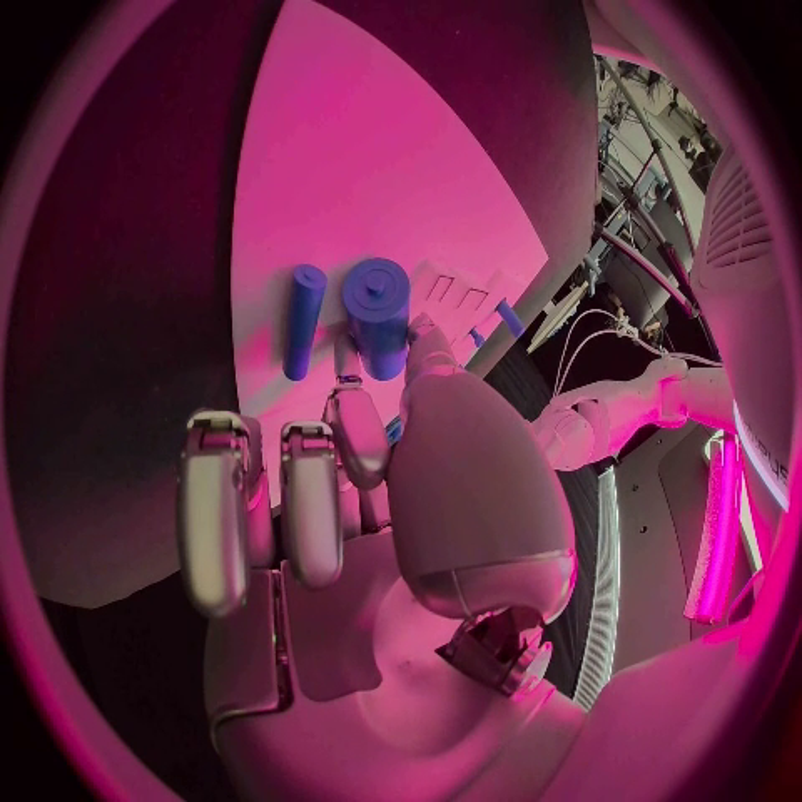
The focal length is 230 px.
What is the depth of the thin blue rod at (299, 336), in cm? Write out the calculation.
Actual size ~ 4.8 cm
Edges: (292, 380), (311, 266)
Size in pixels = sqrt((311 - 292)**2 + (380 - 266)**2) = 116 px
Distance = focal length * actual size / size in pixels = 230 * 4.8 / 116 = 9.5 cm
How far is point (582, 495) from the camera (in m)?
1.78
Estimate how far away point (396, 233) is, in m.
0.10
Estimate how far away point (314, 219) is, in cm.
7.5
